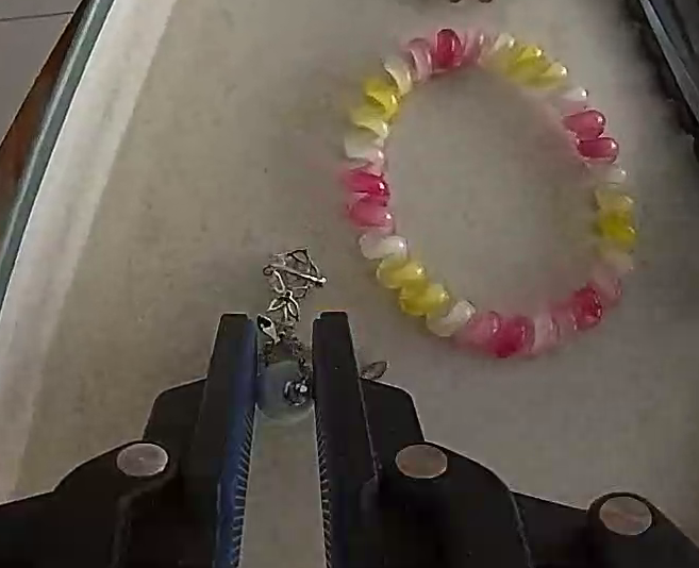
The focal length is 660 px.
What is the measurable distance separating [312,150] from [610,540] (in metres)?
0.10

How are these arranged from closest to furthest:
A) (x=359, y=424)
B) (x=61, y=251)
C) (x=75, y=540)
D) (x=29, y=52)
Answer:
(x=75, y=540) < (x=359, y=424) < (x=61, y=251) < (x=29, y=52)

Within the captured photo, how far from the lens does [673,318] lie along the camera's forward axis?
0.14m

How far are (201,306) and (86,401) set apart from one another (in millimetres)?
33

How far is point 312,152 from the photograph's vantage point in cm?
13.8

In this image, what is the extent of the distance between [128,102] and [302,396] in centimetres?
7.2

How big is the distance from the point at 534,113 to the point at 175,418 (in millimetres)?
100

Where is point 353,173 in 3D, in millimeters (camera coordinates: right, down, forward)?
(1, -22, 133)

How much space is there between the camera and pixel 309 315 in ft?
0.45

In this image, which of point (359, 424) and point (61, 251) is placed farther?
point (61, 251)

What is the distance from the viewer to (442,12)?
143mm

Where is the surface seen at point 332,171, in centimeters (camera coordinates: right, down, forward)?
(-0.4, -2.4, 13.8)

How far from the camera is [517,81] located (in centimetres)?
13.8

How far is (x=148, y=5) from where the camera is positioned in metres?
0.12

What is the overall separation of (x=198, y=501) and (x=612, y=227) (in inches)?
4.12

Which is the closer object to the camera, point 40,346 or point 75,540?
point 75,540

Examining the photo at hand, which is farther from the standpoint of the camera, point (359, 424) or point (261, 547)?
point (261, 547)

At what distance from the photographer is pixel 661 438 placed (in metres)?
0.14

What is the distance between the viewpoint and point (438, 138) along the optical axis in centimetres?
13.8

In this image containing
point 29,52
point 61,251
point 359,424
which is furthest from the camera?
point 29,52

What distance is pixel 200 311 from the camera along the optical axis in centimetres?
13.4

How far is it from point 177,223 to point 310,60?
47 mm

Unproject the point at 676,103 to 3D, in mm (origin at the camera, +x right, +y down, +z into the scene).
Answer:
(82, -41, 144)
